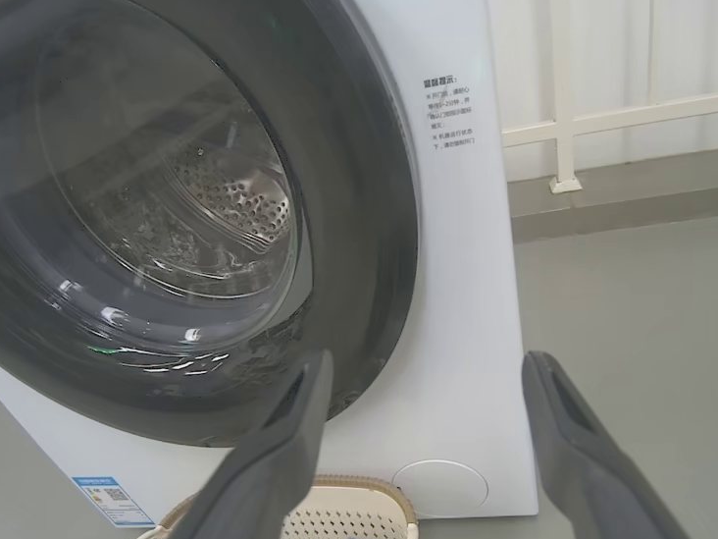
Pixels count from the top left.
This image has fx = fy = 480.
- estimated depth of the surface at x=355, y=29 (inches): 11
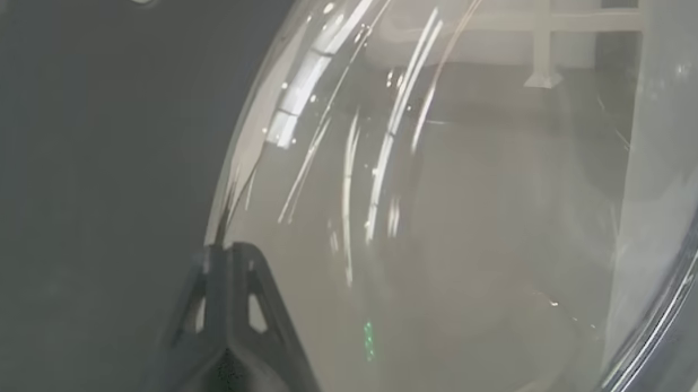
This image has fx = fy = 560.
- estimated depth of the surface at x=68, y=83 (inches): 3
